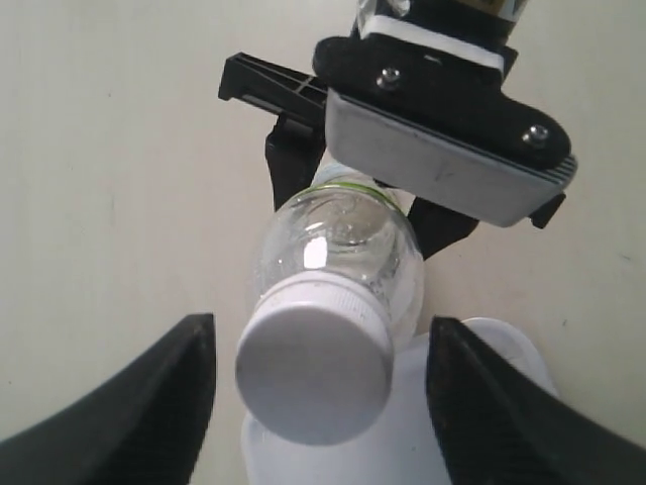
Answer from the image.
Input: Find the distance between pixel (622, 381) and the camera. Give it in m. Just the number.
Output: 0.275
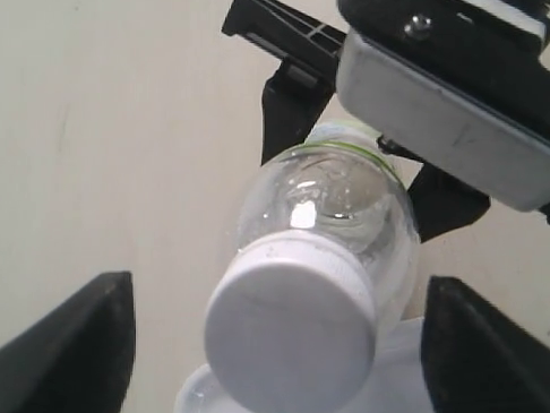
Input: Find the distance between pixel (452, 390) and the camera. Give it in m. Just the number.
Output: 0.106
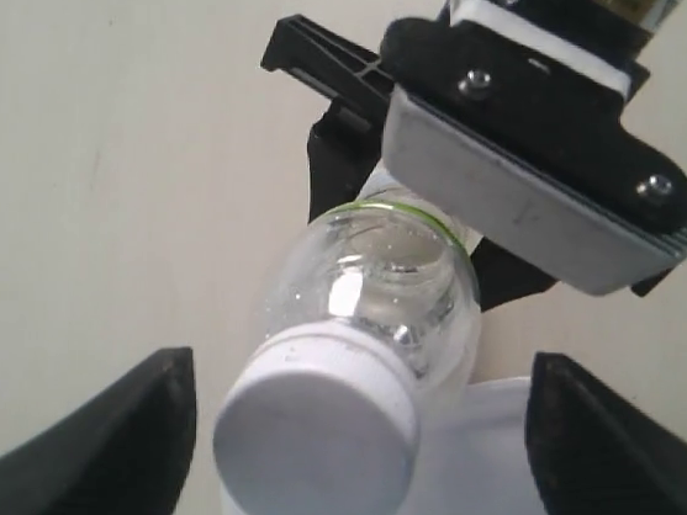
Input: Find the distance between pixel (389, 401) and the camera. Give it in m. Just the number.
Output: 0.113
